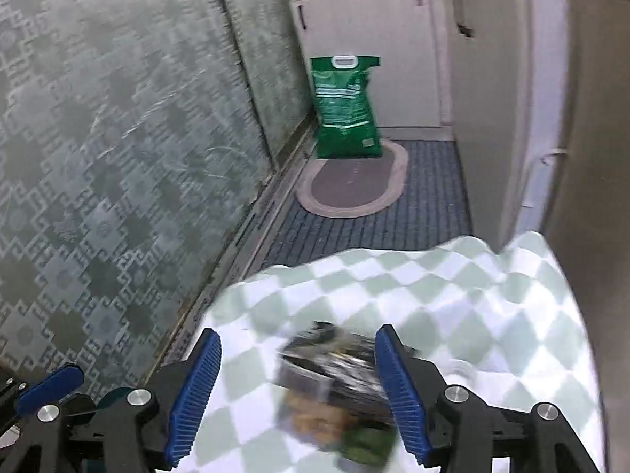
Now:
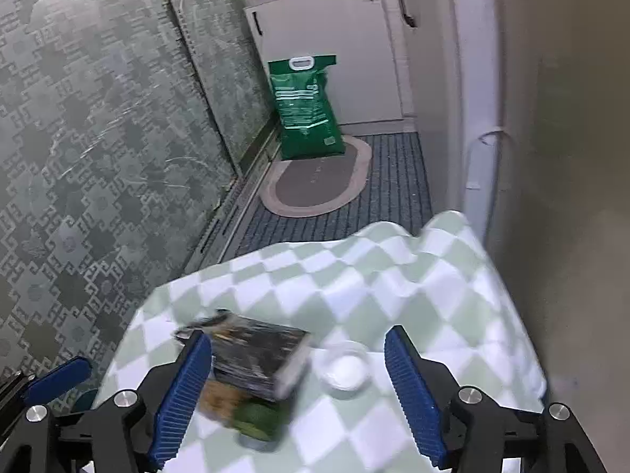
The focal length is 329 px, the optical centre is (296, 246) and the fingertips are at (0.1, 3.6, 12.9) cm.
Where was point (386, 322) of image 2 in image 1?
[492, 341]
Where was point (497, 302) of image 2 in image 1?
[581, 325]
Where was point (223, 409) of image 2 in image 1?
[327, 433]
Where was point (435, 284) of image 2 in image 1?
[533, 305]
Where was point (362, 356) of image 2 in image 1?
[469, 375]
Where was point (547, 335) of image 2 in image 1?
[600, 358]
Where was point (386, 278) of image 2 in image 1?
[489, 296]
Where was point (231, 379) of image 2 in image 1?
[349, 403]
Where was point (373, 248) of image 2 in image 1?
[469, 264]
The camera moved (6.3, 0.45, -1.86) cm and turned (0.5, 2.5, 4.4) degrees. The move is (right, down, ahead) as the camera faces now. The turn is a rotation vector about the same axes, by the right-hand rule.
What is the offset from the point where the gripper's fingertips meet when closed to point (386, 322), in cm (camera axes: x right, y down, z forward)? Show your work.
Match in image 1: (492, 341)
Lens distortion: too large to triangulate
Estimated depth ≈ 20.0 cm
Right of the camera ≈ 5.7 cm
Down from the camera ≈ 4.8 cm
From the fingertips = (right, down, depth) - fingertips = (5.7, 4.8, 20.0) - (0.1, 3.6, 12.9) = (5.6, 1.2, 7.1) cm
Between the fingers? no
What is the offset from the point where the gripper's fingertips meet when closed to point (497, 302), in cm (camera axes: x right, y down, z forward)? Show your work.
Match in image 1: (581, 325)
Lens distortion: too large to triangulate
Estimated depth ≈ 18.1 cm
Right of the camera ≈ 12.9 cm
Down from the camera ≈ 3.6 cm
From the fingertips = (right, down, depth) - fingertips = (12.9, 3.6, 18.1) - (0.1, 3.6, 12.9) = (12.8, 0.0, 5.2) cm
Between the fingers? no
